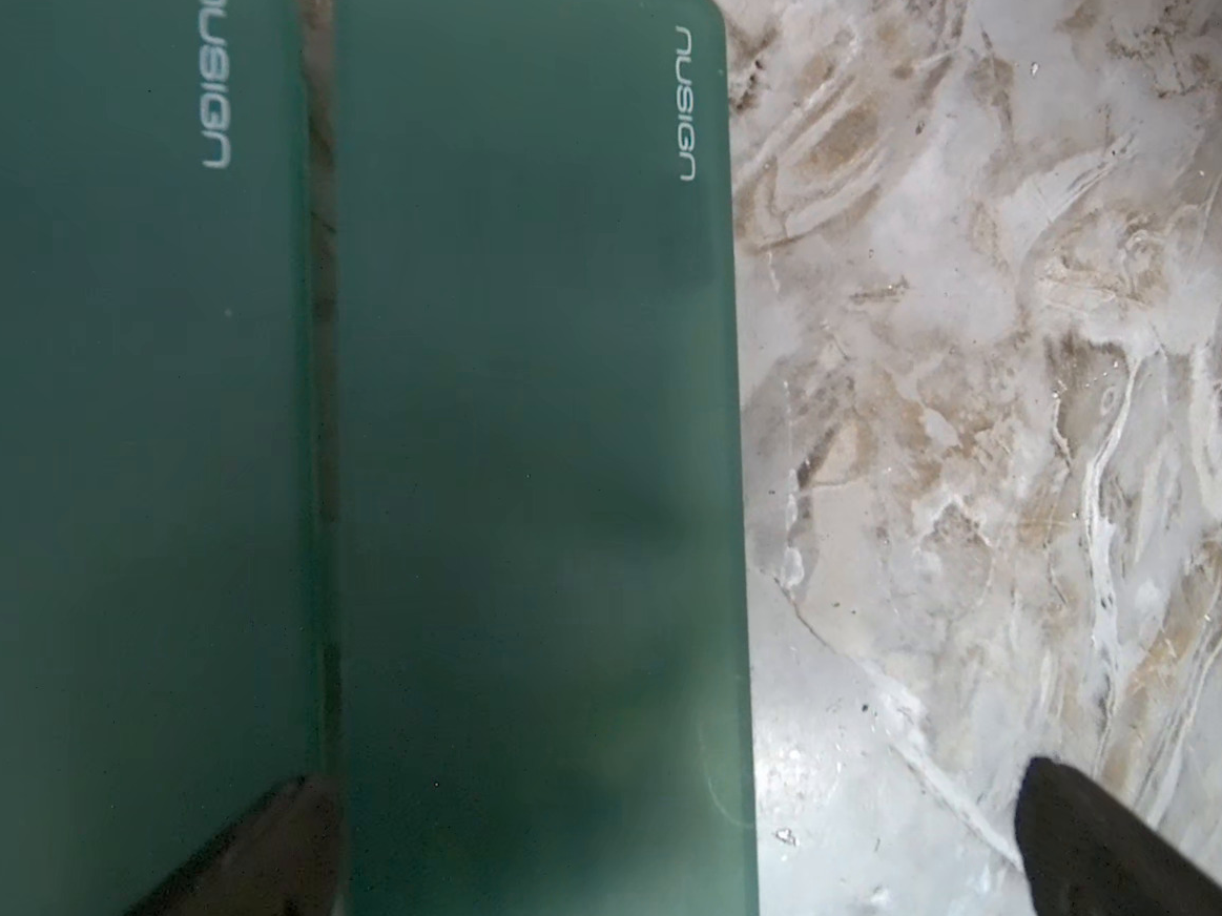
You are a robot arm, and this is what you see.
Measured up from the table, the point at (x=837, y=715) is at 0 mm.
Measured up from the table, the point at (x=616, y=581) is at 26 mm.
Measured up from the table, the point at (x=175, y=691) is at 28 mm.
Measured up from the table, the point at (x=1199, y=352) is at 0 mm.
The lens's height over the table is 142 mm.
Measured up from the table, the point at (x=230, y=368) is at 27 mm.
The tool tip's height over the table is 52 mm.
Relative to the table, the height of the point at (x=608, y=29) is 25 mm.
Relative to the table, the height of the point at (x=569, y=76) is 25 mm.
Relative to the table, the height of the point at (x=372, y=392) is 26 mm.
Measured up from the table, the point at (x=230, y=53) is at 26 mm.
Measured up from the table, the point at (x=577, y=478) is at 26 mm.
